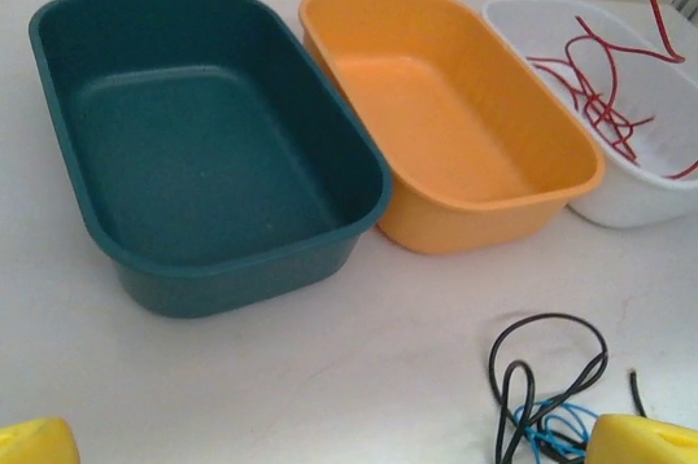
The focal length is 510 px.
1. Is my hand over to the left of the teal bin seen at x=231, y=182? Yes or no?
no
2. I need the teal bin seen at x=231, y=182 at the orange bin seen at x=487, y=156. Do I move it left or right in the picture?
right
